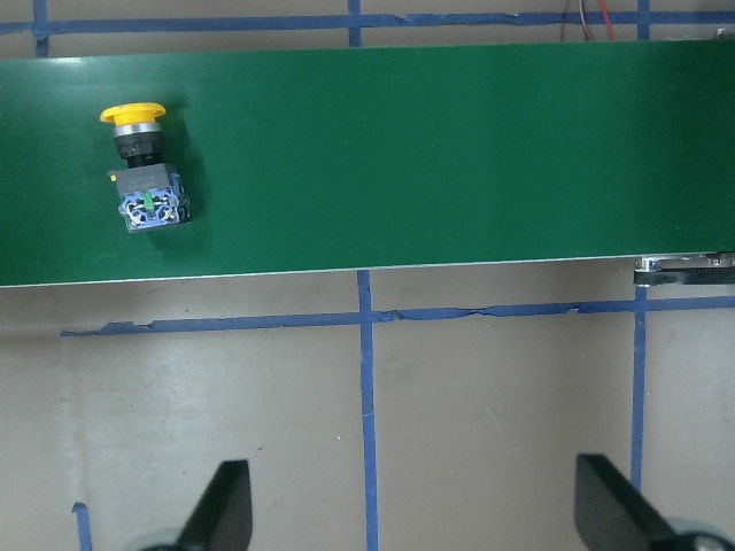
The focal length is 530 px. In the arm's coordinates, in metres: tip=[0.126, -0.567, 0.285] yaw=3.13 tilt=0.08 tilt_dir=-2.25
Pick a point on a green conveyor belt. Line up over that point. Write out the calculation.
Green conveyor belt: at (325, 160)
Going straight down, the gripper lands at: (367, 328)
Error right in the picture ≈ -0.029 m
Error up in the picture ≈ 0.129 m
Picture right, in the arm's axes = (cos(yaw), sin(yaw)) = (cos(3.13), sin(3.13)) = (-1.000, 0.012)
Picture up, in the arm's axes = (-sin(yaw), cos(yaw)) = (-0.012, -1.000)
Move = error right × picture right + error up × picture up = -0.029 × (-1.000, 0.012) + 0.129 × (-0.012, -1.000) = (0.027, -0.129) m
Target = tip + move = (0.126, -0.567) + (0.027, -0.129) = (0.153, -0.696) m
Distance to move = √(0.027² + (-0.129)²) = 0.132 m
Already lined up (within 0.02 m)? 0.132 ≥ 0.02, so no
